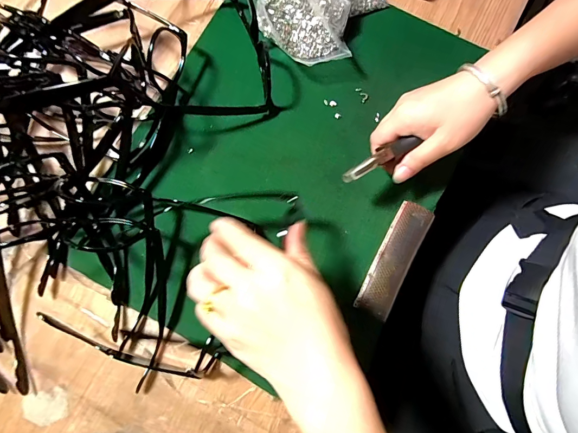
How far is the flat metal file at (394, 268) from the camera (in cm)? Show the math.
Endpoints: (420, 205), (369, 313)
Actual size: about 11.8 cm
Size in pixels = sqrt((420 - 369)^2 + (313 - 205)^2) = 119 px
Focal length: about 340 px
Depth = focal length * actual size / size in pixels = 340 * 11.8 / 119 = 33.7 cm
